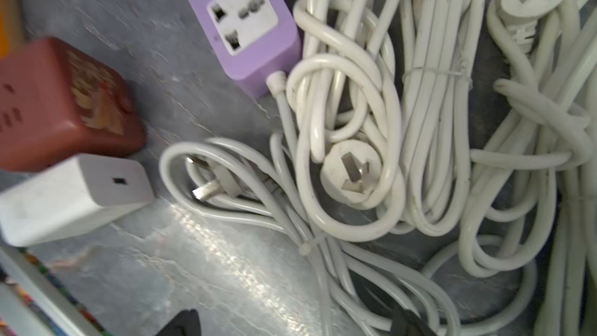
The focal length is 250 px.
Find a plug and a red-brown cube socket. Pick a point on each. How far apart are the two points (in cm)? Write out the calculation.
Plug: pixel (245, 19), depth ≈ 14.0 cm
Red-brown cube socket: pixel (53, 108), depth ≈ 13.3 cm
Offset across the image ≈ 11.4 cm
Depth offset = 14.0 − 13.3 = 0.7 cm
Straight-line distance = √(offset across the image² + depth offset²) = √(11.4² + 0.7²) = 11.4 cm
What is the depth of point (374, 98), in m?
0.14
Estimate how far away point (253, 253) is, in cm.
18.2
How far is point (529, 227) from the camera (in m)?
0.17
